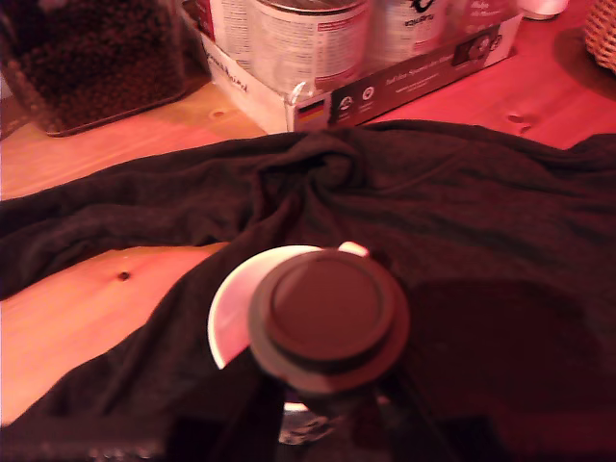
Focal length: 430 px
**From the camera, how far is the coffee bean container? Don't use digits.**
Thirty-five centimetres

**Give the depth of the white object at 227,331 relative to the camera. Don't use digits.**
Twenty-one centimetres

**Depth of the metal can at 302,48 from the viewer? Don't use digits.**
Thirty-three centimetres

